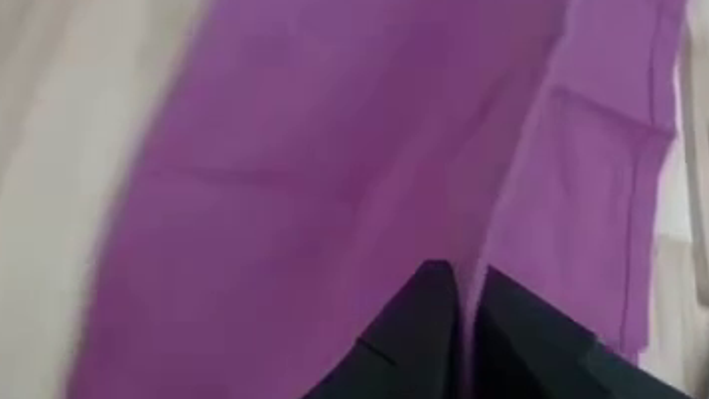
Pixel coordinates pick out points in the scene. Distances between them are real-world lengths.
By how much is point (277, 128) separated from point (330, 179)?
31 millimetres

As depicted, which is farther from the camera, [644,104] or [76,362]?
[644,104]

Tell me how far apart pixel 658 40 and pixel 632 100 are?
0.141ft

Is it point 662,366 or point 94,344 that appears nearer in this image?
point 94,344

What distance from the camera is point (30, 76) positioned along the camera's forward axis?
24.8 centimetres

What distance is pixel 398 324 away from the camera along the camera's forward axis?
0.08 m

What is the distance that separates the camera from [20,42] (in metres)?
0.25

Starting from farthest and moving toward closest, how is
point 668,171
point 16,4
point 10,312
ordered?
point 668,171
point 16,4
point 10,312

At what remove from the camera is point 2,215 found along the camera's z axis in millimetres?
232

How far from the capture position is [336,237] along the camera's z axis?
0.769ft

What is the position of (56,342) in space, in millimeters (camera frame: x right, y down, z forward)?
(-102, 49, 226)

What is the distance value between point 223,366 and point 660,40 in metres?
0.27

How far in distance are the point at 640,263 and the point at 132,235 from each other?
22.0cm

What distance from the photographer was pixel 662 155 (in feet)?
1.01

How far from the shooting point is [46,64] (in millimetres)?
251

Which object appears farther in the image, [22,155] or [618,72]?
[618,72]

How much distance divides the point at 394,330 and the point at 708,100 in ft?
1.06

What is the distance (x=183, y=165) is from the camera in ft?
0.81

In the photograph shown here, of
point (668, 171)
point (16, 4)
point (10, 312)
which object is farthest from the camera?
point (668, 171)

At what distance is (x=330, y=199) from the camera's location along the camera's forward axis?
0.786 feet

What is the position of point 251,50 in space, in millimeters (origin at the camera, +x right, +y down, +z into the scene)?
(-42, -62, 265)

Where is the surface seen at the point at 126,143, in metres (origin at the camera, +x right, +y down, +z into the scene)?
(-0.087, -0.022, 0.250)
